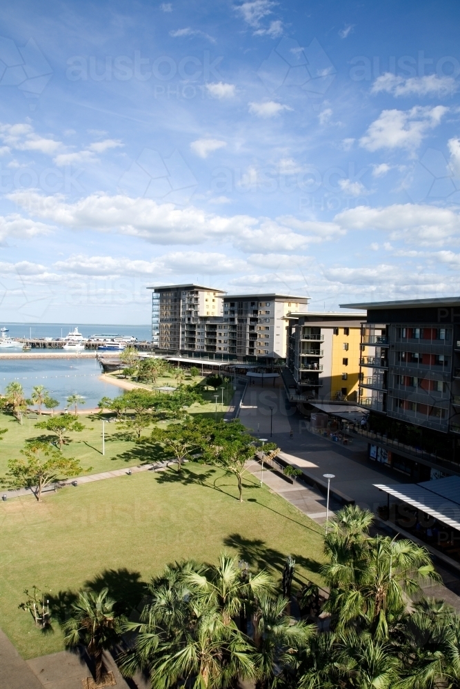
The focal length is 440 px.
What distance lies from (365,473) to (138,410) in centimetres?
2286

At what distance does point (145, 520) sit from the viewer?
70.3ft

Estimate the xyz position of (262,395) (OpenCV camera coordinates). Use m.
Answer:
(4.63, 7.34, 63.25)

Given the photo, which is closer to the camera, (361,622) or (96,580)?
(361,622)

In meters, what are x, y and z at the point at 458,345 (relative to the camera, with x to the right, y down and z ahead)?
(12.87, 0.06, 24.91)

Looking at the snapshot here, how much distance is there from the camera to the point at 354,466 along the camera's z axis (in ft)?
102

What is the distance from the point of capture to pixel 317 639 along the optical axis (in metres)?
10.4

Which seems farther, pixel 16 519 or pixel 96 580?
pixel 16 519

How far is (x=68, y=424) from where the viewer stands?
3469cm

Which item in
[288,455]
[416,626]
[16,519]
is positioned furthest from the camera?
[288,455]

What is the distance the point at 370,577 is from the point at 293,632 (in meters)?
2.70

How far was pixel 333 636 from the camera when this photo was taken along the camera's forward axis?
10352 mm

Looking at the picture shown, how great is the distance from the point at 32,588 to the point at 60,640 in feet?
10.1

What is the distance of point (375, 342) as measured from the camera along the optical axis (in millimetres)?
32406

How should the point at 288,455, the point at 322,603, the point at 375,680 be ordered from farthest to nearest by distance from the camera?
the point at 288,455, the point at 322,603, the point at 375,680

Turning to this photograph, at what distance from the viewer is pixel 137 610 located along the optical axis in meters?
14.5

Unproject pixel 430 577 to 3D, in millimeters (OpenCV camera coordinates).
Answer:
(5961, 6938, 13203)

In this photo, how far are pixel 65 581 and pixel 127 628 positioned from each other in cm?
570

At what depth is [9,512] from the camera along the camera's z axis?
73.5ft

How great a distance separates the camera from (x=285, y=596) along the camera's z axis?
14.6 metres

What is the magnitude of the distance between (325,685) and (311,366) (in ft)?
135

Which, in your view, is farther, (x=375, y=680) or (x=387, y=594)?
(x=387, y=594)

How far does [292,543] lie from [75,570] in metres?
8.96
